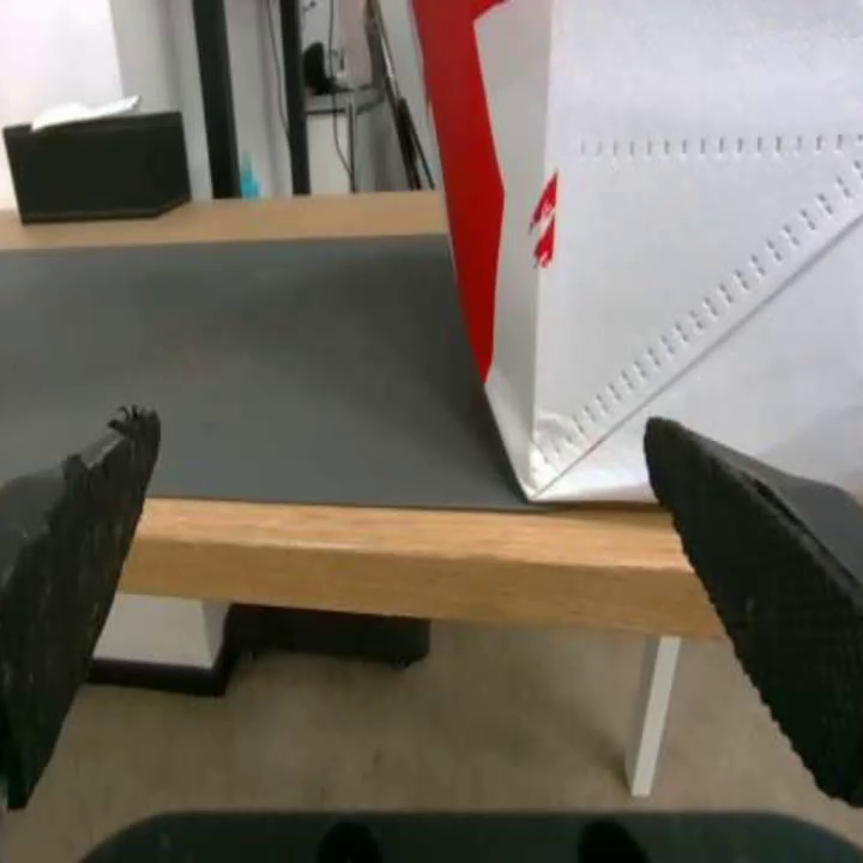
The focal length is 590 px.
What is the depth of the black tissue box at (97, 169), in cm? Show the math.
True span ≈ 22.7 cm
Edges: (12, 177), (186, 162)
Apparent span = √((186 - 12)² + (177 - 162)²) = 175 px
Distance = focal length × true span / apparent span = 590 × 22.7 / 175 = 76.5 cm
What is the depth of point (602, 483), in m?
0.24
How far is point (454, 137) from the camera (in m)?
0.25
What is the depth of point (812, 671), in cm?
8.3
